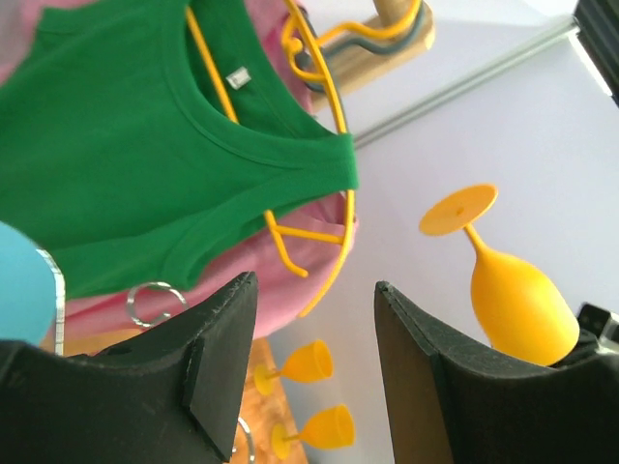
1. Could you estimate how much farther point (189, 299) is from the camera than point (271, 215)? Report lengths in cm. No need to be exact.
That's about 6 centimetres.
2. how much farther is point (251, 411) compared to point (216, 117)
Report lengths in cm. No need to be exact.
Depth difference is 49 centimetres.
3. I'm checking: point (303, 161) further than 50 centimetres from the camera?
no
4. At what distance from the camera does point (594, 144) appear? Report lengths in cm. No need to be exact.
I'd say 78 centimetres.
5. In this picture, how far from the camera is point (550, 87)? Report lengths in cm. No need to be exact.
The depth is 82 centimetres.
